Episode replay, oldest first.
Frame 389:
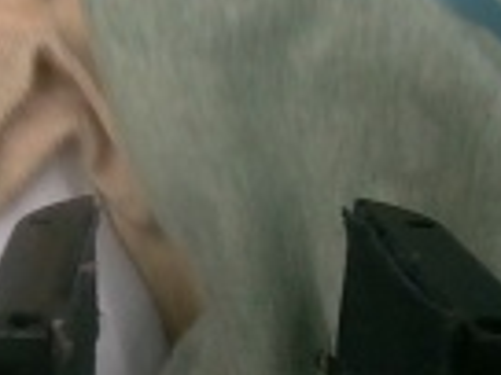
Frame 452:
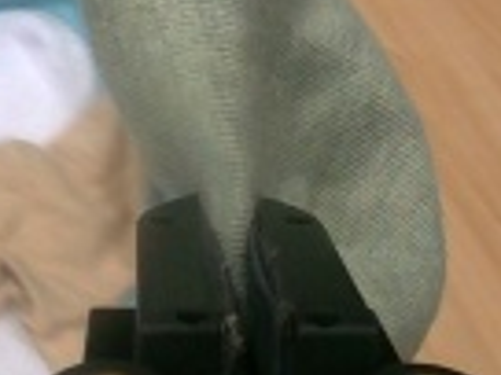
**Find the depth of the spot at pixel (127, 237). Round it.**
32 centimetres

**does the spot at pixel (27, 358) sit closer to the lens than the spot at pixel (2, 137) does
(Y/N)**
Y

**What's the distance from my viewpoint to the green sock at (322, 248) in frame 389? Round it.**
12 centimetres

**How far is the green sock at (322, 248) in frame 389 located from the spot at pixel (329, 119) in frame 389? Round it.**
2 centimetres

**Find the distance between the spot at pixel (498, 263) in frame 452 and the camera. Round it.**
38 centimetres

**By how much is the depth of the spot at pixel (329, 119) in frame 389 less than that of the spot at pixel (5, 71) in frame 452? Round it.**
23 centimetres

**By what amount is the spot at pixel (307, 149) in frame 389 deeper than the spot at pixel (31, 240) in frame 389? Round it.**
3 centimetres

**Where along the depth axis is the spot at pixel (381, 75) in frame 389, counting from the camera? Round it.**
12 centimetres

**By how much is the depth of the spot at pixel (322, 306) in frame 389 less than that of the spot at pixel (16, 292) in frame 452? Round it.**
18 centimetres

